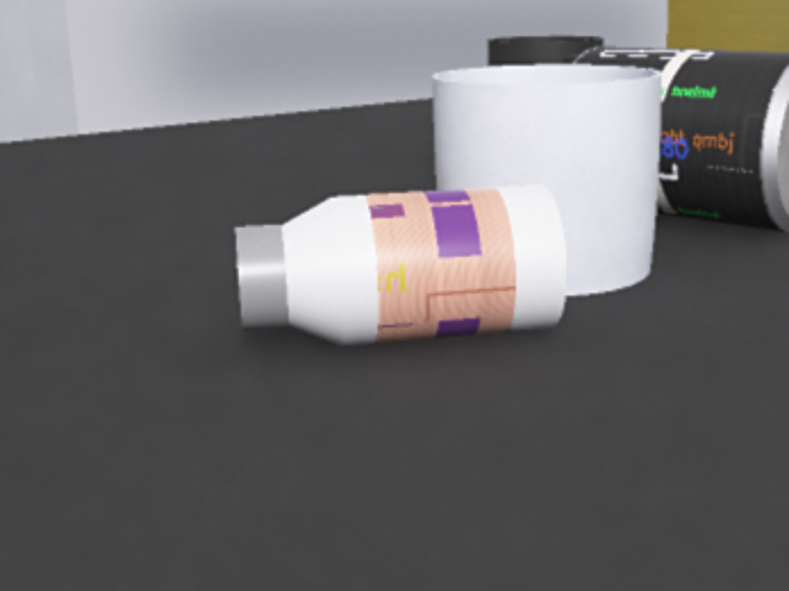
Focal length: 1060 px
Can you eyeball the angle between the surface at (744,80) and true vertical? About 48 deg.
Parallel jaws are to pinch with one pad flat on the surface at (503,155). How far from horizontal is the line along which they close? About 1 deg.
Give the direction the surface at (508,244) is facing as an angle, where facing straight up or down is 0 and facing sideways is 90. About 64 deg.
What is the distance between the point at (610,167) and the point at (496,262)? About 0.072 metres.
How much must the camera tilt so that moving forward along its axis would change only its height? About 73 deg.
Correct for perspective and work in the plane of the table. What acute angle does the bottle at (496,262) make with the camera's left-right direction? About 9 deg.
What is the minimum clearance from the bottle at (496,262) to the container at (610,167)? About 0.009 metres.
